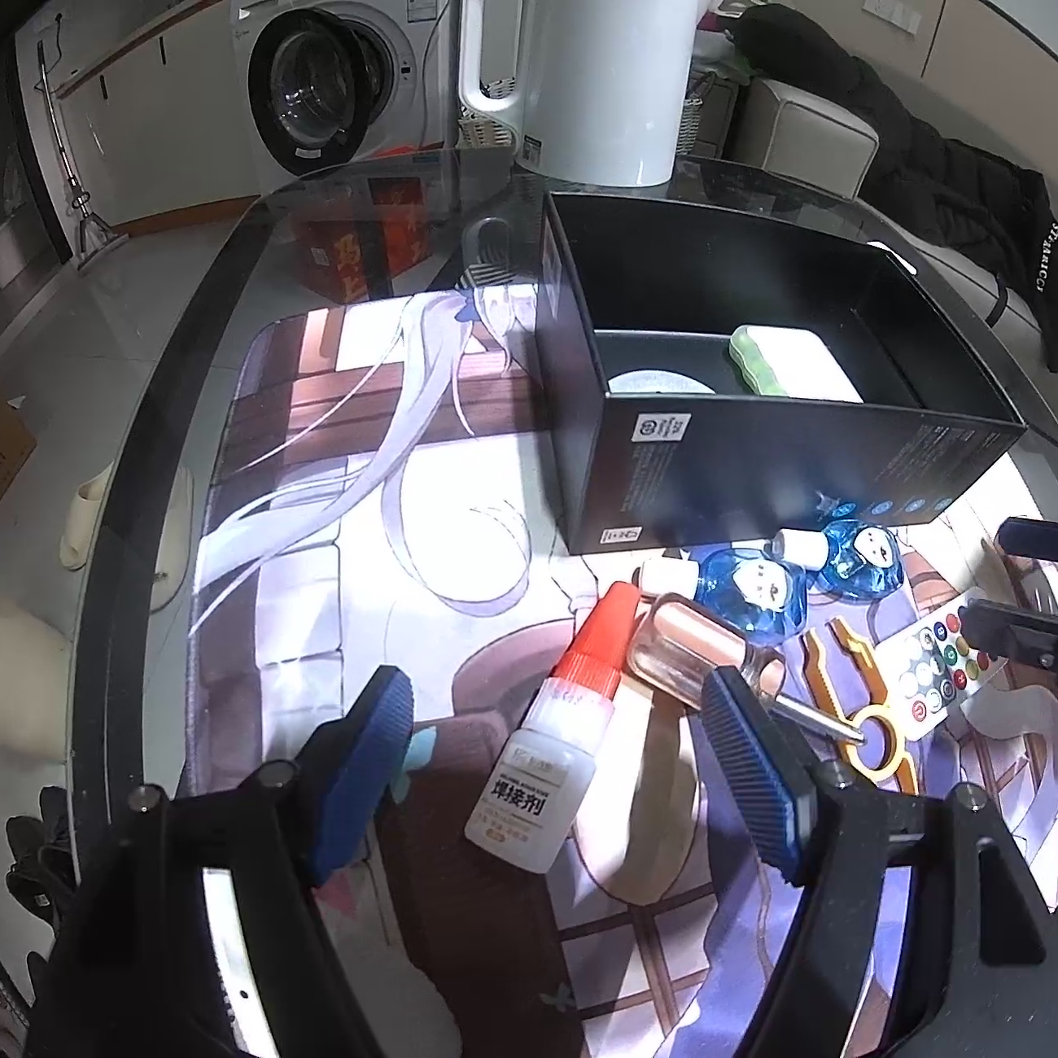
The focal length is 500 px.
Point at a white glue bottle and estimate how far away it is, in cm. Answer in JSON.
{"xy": [541, 776], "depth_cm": 11.5}
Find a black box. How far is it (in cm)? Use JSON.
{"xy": [644, 281], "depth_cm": 19.7}
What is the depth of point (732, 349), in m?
0.214
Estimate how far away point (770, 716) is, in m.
0.091
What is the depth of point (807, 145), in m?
0.547
